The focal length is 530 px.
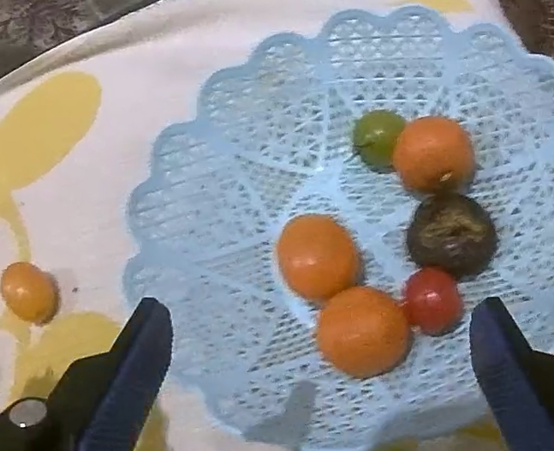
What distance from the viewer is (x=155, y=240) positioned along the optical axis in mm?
252

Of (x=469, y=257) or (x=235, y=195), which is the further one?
(x=235, y=195)

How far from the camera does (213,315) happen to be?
0.242 m

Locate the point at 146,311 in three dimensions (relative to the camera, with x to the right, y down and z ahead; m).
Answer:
(-0.029, 0.019, 0.114)

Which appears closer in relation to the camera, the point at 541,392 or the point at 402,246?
the point at 541,392

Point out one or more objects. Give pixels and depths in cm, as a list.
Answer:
- red tomato (431, 299): 20.5 cm
- light blue lattice basket (219, 211): 27.7 cm
- dark wrinkled fruit (451, 234): 21.5 cm

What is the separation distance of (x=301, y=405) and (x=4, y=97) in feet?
1.570

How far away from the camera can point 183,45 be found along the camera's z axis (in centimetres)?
40.1

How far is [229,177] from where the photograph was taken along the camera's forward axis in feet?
0.927

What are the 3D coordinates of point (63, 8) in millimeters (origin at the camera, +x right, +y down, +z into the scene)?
(-246, -239, 526)

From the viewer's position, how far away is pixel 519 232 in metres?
0.216

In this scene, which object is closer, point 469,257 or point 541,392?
point 541,392

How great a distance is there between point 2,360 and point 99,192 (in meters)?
0.140

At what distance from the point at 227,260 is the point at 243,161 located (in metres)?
0.056

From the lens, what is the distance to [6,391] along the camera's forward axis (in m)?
0.312

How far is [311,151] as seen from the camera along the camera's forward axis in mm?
289

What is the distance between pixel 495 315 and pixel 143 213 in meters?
0.188

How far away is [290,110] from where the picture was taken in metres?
0.287
